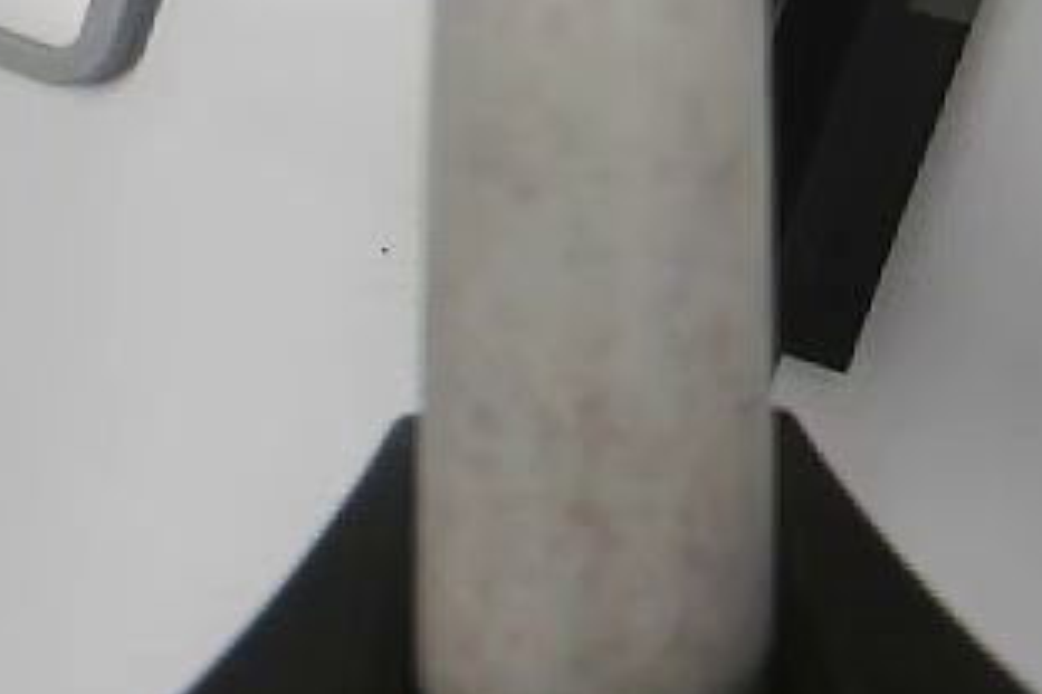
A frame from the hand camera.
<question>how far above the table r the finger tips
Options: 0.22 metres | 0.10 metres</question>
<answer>0.22 metres</answer>
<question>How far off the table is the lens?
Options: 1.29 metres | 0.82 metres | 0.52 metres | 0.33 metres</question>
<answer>0.33 metres</answer>
